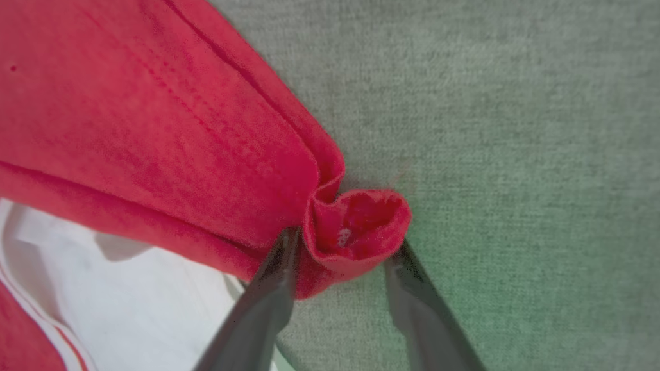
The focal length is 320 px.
Question: What's the z-distance of the surface at (569, 311) from the camera?
[A] 0.009 m
[B] 0.042 m
[C] 0.089 m
[D] 0.020 m
Answer: [C] 0.089 m

Question: In this image, which is closer: the surface at (2, 302) or the surface at (594, 222)?
[A] the surface at (594, 222)
[B] the surface at (2, 302)
Answer: [A] the surface at (594, 222)

Question: I need the actual distance from the surface at (569, 311) to the surface at (11, 360), not the on-screen one.
[A] 1.926 m
[B] 0.232 m
[C] 0.951 m
[D] 0.470 m
Answer: [B] 0.232 m

Question: How far does the camera sit from the surface at (11, 360)?
[A] 0.076 m
[B] 0.272 m
[C] 0.144 m
[D] 0.516 m
Answer: [C] 0.144 m

